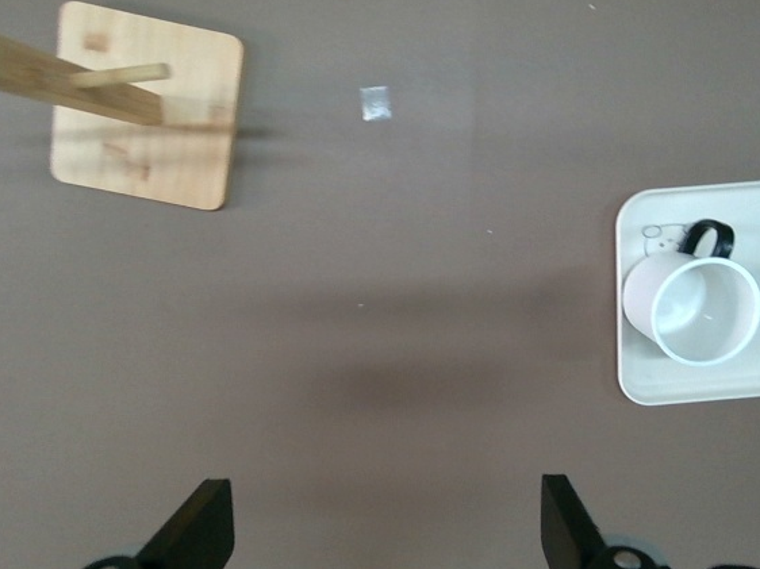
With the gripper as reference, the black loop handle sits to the right.
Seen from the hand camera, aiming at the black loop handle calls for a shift up.
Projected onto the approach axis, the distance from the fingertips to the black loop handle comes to 33.1 cm.
